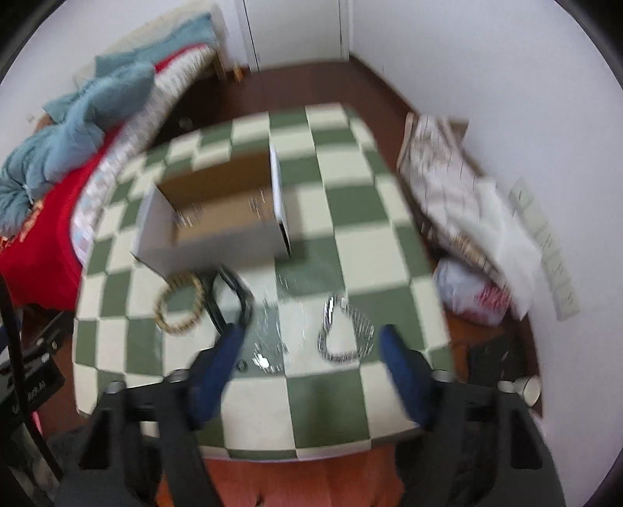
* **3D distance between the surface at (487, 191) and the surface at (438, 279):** 310 millimetres
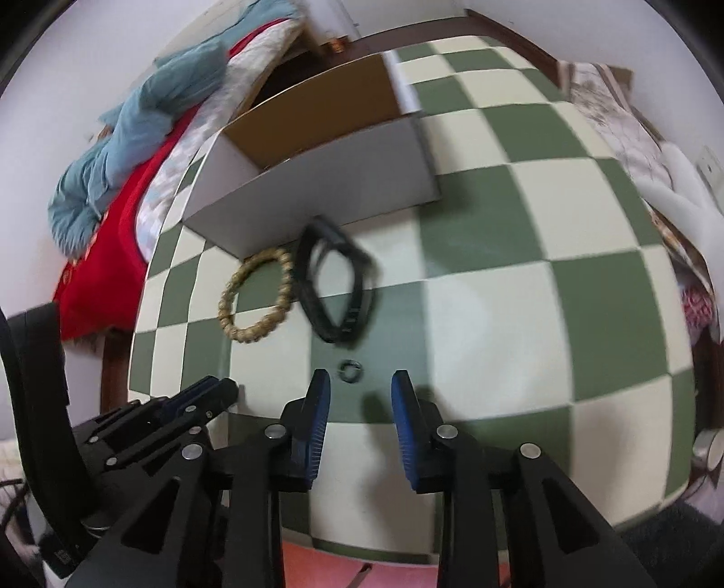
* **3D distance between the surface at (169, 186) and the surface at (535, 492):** 634 millimetres
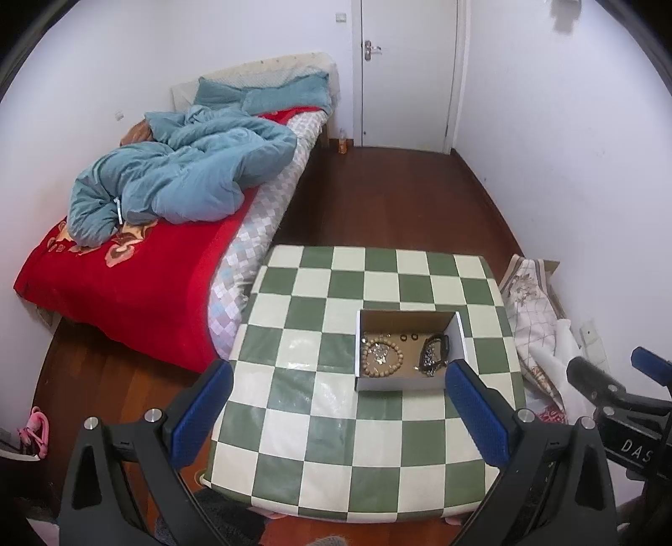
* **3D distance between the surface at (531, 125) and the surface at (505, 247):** 752 millimetres
